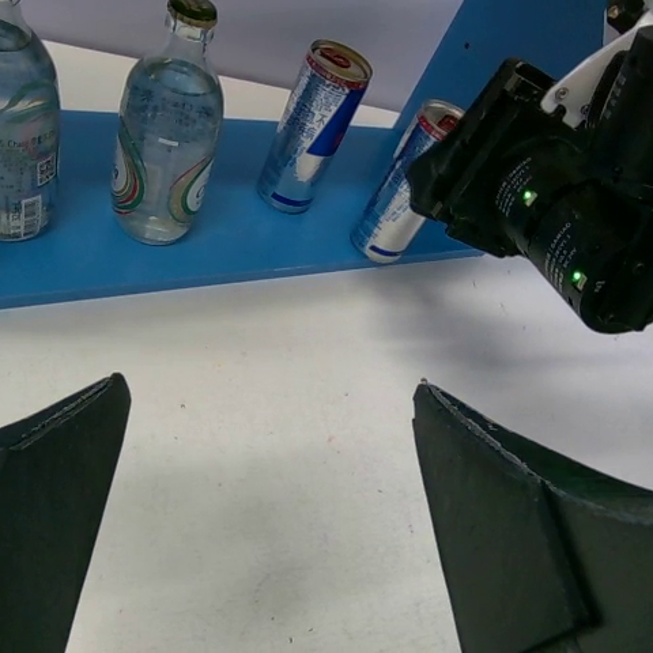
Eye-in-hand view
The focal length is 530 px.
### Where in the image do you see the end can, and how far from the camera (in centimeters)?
x=399, y=197, 43.4cm

